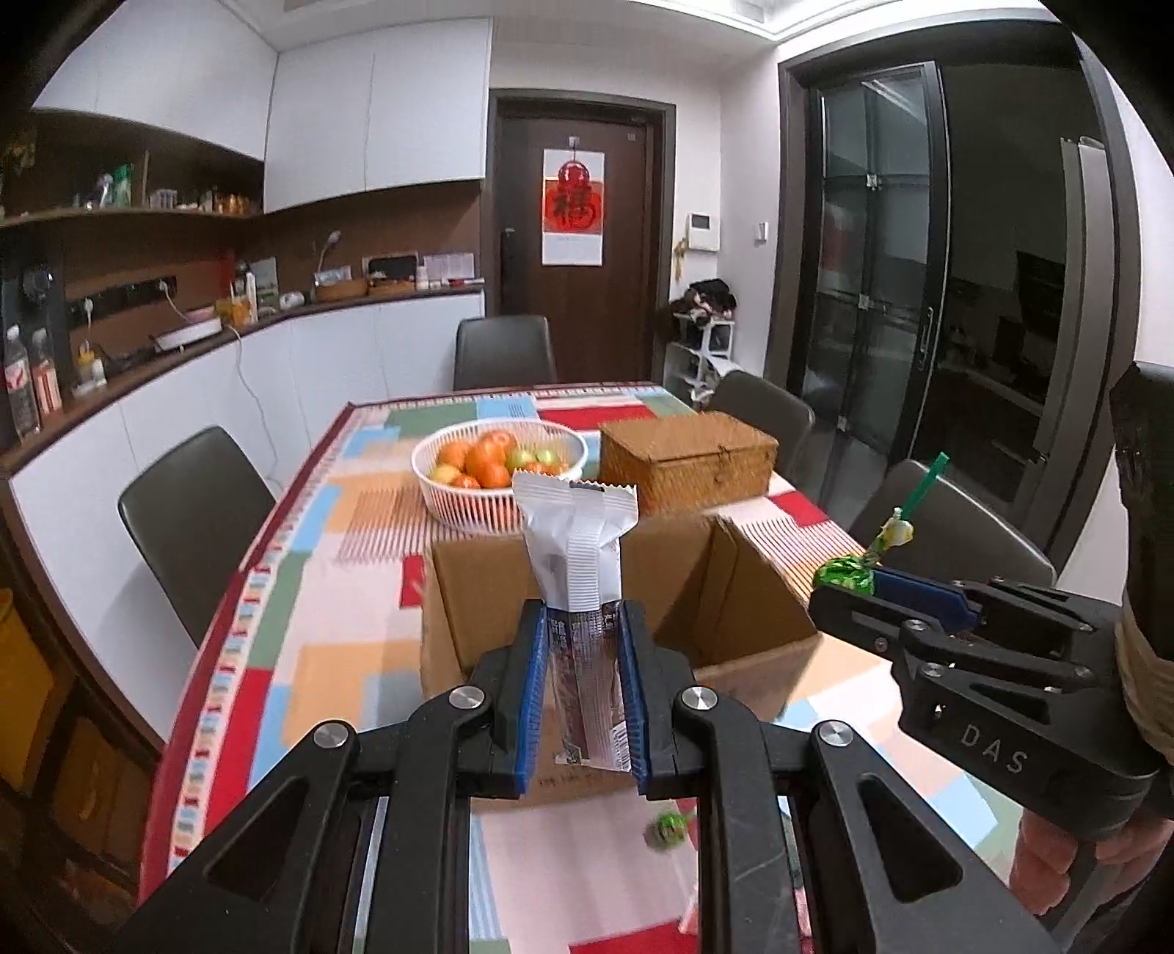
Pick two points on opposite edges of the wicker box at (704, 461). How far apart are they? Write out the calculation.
Physical size ~ 28.1 cm
Edges: (599, 470), (776, 455)
Size in pixels = sqrt((776 - 599)**2 + (470 - 455)**2) = 178 px
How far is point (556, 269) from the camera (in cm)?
220.7
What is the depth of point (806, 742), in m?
0.070
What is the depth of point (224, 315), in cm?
122.0
